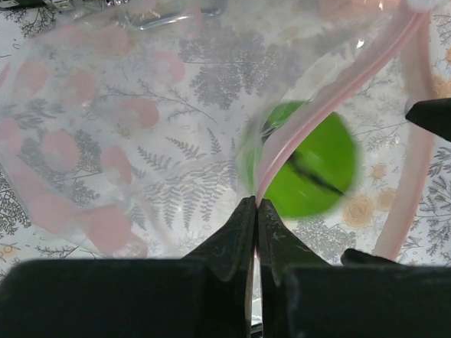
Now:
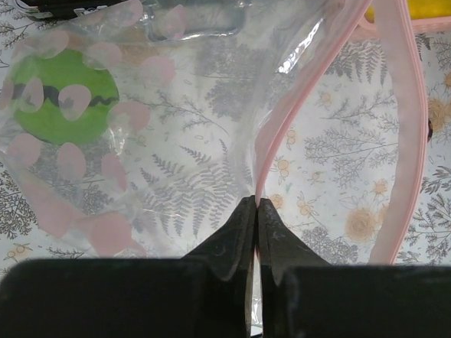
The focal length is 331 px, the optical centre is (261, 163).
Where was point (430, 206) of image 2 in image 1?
[431, 190]
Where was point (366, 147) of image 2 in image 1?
[362, 131]
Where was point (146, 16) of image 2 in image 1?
[119, 0]
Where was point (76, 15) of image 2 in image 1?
[44, 3]
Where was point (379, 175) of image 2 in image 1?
[377, 159]
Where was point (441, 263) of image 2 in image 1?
[443, 249]
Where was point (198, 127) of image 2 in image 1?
[184, 117]
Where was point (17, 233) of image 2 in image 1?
[3, 233]
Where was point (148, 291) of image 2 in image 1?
on the gripper
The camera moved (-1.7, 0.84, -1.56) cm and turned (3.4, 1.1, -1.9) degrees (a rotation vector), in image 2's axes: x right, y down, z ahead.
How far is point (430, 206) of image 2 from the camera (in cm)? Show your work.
Same point in image 1: (431, 190)
Lens distortion: small
Without the rotation = (431, 190) rotated by (-3.4, -1.1, 1.9) degrees = (423, 215)
Parallax in y = 215 - 206 = 9 px, too small to triangulate
Depth: about 43.7 cm
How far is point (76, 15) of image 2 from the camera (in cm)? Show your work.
Same point in image 1: (44, 3)
Lens distortion: small
Without the rotation = (44, 3) rotated by (-3.4, -1.1, 1.9) degrees = (46, 18)
Parallax in x = 46 - 76 = -30 px
Pixels from centre = 46 - 261 = -215 px
Depth = (focal length * move right - pixels from centre * move ahead) / parallax = (331 * (-1.7) - (-215) * (-1.56)) / (-30) = (-562.7 - 335.4) / (-30) = -898.1 / (-30) = 29.9 cm
